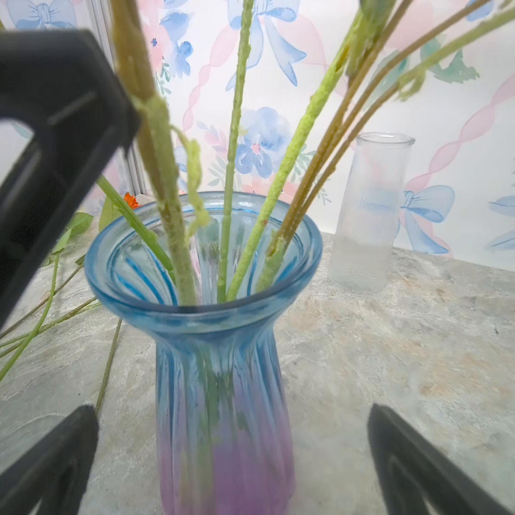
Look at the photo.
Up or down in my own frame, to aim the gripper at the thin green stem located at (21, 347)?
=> You'd move down.
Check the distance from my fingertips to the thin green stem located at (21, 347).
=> Around 39.4cm, I'd say.
